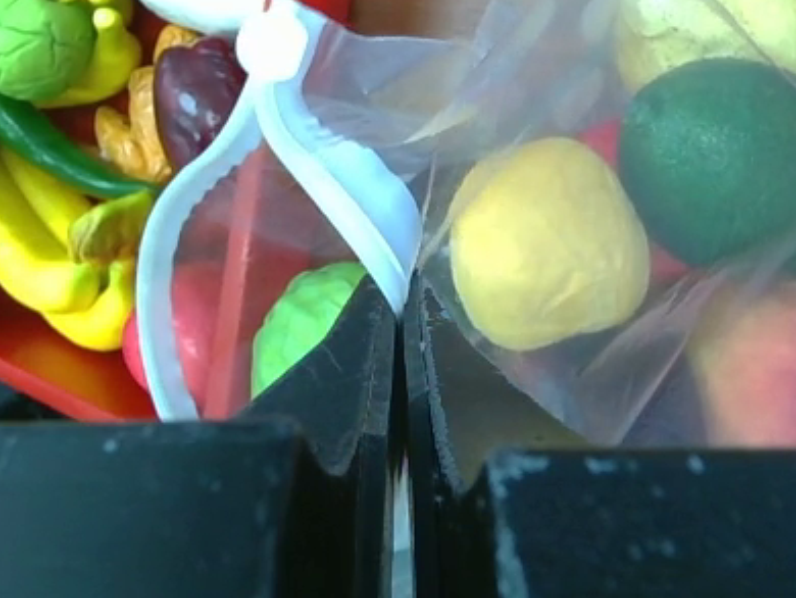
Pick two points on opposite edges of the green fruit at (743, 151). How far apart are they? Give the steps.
Real size ≈ 5.9 cm
Endpoints: (737, 256), (749, 62)
Apparent size = √((749 - 737)² + (256 - 62)²) = 194 px
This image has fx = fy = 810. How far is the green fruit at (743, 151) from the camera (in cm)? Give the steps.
Depth = focal length · real size / apparent size = 810 · 5.9 / 194 = 24.6 cm
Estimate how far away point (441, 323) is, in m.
0.118
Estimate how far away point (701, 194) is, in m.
0.226
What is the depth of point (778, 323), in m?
0.252
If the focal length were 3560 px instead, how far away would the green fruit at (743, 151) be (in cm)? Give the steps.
Depth = focal length · real size / apparent size = 3560 · 5.9 / 194 = 108.3 cm
